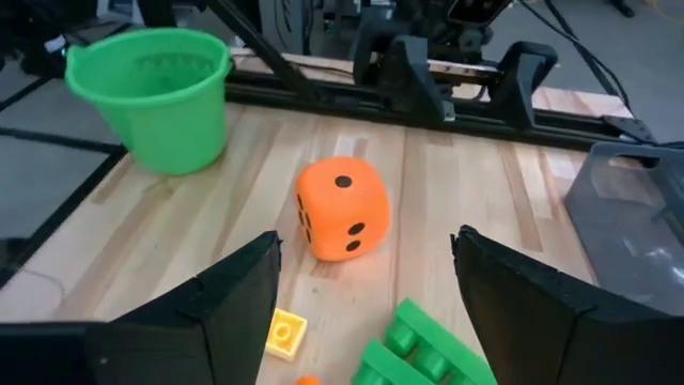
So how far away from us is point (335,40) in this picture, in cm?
249.4 centimeters

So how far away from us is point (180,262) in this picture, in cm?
36.0 centimeters

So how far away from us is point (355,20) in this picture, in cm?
273.7 centimeters

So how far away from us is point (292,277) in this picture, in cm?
35.4 centimeters

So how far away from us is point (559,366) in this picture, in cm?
6.3 centimeters

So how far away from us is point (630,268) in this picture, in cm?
32.4 centimeters

